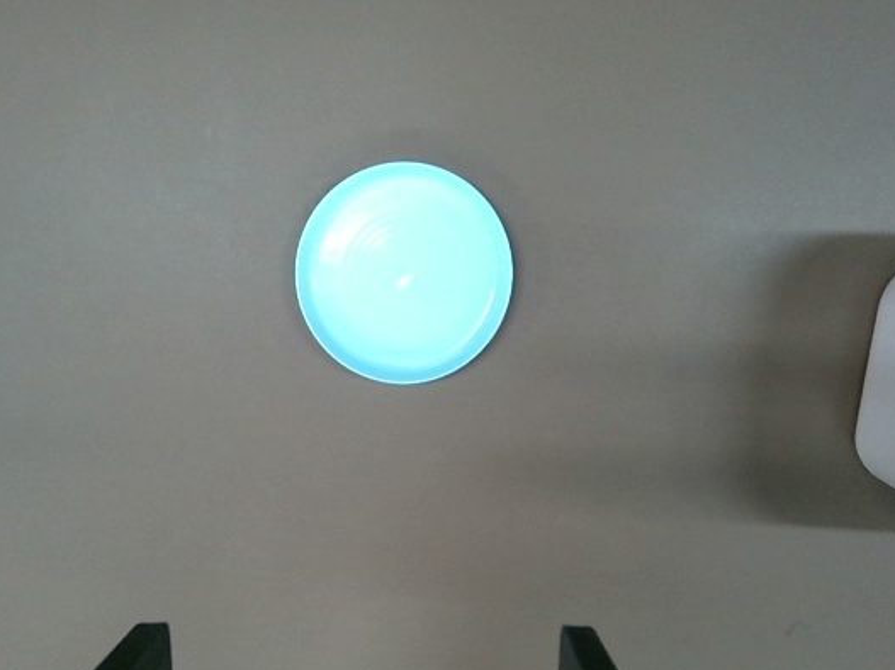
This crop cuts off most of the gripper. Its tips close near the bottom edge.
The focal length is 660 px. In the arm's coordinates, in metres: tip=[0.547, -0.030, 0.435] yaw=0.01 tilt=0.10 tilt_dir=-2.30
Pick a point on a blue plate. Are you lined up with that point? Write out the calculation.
Blue plate: at (403, 262)
Spot straight below the gripper: (428, 402)
Error right in the image ≈ -0.020 m
Error up in the image ≈ 0.125 m
Image right, in the arm's axes = (cos(yaw), sin(yaw)) = (cos(0.01), sin(0.01)) = (1.000, 0.010)
Image up, in the arm's axes = (-sin(yaw), cos(yaw)) = (-0.010, 1.000)
Move = error right × image right + error up × image up = -0.020 × (1.000, 0.010) + 0.125 × (-0.010, 1.000) = (-0.021, 0.125) m
Goal = tip + move = (0.547, -0.030) + (-0.021, 0.125) = (0.526, 0.095) m
Length of the move = √((-0.021)² + 0.125²) = 0.127 m
Lined up (within 0.02 m)? 0.127 ≥ 0.02, so no
